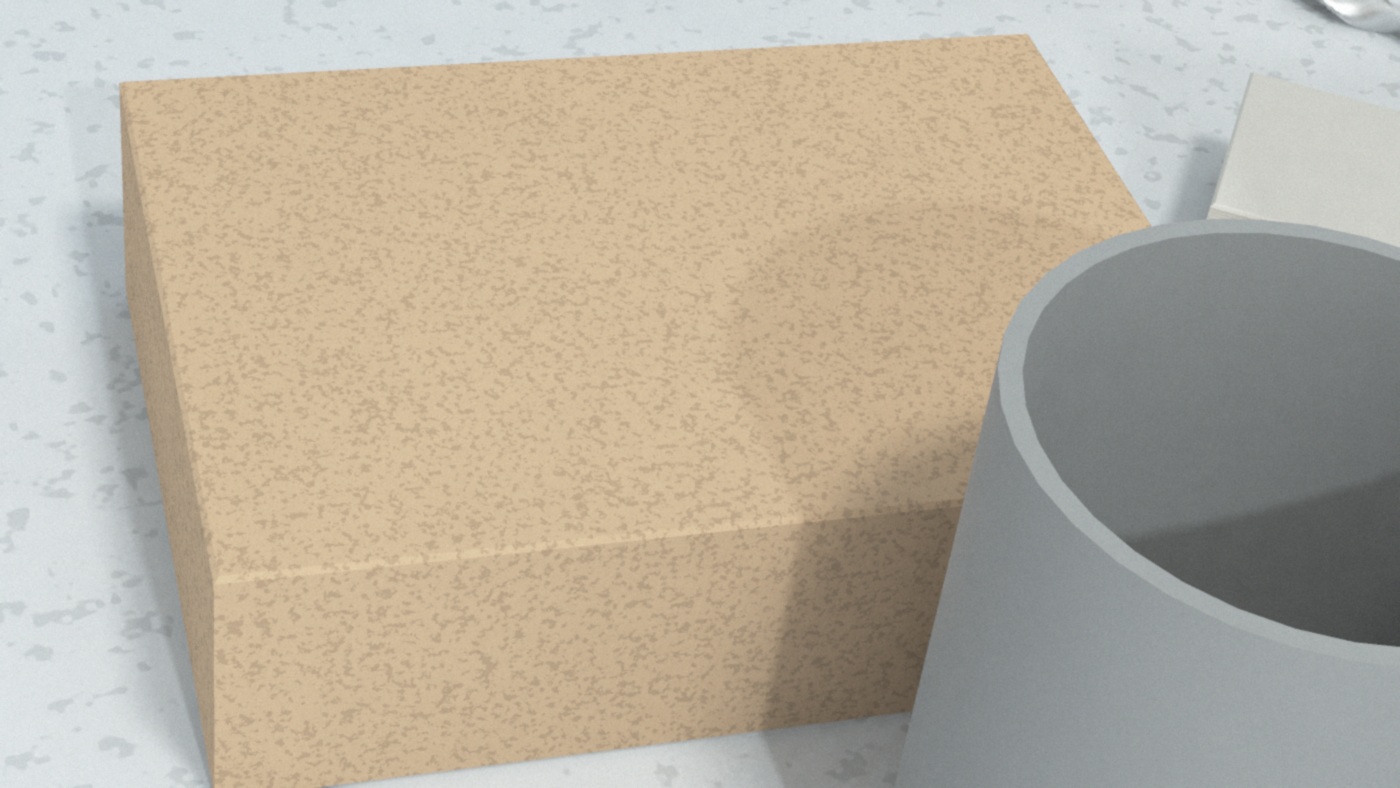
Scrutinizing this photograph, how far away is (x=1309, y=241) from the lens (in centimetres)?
34.9

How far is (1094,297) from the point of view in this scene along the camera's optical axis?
13.51 inches

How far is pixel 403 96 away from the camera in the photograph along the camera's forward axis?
0.453m

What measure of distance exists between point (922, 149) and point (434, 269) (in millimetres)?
93

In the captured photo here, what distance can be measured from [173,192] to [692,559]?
109 mm

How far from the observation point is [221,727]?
1.242 ft

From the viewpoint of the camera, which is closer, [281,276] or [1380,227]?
[281,276]

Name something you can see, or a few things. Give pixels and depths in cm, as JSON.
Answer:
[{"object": "box", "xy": [579, 384], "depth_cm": 40.0}]

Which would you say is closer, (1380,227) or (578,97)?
(578,97)

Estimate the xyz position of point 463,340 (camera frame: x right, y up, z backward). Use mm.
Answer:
(-36, 8, -405)

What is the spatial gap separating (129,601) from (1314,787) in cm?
19.9

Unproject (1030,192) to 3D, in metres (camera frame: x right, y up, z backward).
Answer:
(0.057, 0.034, -0.452)

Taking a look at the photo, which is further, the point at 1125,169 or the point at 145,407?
the point at 1125,169

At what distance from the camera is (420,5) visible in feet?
1.838

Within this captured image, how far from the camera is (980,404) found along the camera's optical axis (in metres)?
0.407

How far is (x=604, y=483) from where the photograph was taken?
383 millimetres

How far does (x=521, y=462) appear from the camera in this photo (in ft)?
1.263

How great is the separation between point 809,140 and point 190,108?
0.105 metres
